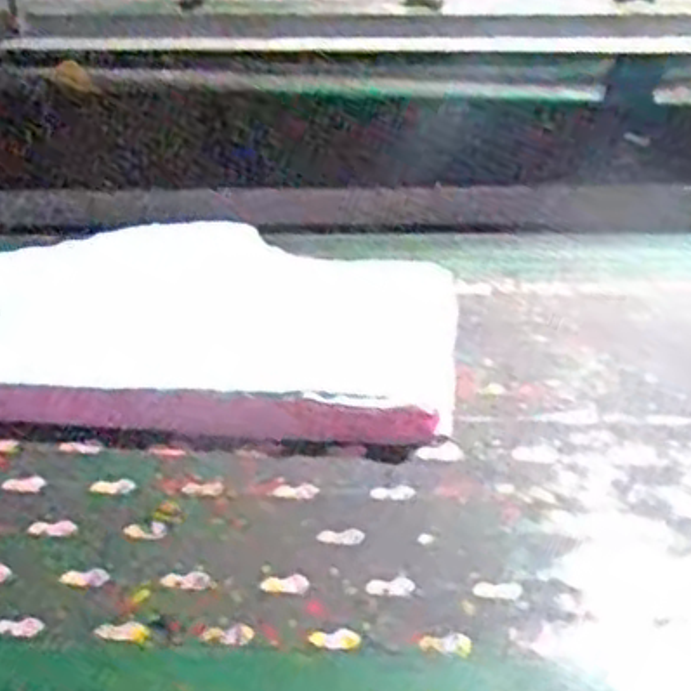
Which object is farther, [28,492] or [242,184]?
[242,184]

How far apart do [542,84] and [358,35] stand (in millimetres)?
254

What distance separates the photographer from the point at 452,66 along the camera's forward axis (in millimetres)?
1512

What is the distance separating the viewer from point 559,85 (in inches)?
59.86

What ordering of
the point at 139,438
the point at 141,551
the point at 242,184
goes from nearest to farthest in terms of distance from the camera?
the point at 141,551, the point at 139,438, the point at 242,184

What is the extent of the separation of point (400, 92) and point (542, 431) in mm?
626

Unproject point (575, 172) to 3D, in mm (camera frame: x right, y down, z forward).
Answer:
(274, -205, 1376)

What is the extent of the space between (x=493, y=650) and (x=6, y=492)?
41.0cm

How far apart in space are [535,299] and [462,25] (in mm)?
647

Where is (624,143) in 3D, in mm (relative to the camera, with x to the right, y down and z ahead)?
(343, -248, 1427)

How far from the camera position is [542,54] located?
157.6 cm

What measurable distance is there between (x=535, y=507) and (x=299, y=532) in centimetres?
18.3

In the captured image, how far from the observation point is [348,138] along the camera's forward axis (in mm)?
1289

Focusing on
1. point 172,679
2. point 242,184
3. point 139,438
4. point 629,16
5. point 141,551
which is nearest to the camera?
point 172,679

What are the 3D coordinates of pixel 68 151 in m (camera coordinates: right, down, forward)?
(-0.333, -0.231, 1.327)

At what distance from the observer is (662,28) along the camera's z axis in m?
1.616

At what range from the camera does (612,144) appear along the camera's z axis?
1422mm

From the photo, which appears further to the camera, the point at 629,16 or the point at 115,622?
the point at 629,16

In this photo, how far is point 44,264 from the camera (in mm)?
1075

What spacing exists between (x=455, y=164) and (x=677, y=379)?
17.66 inches

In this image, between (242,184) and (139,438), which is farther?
(242,184)

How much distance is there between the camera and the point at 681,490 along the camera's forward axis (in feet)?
2.888

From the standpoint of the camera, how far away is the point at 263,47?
142.2 cm
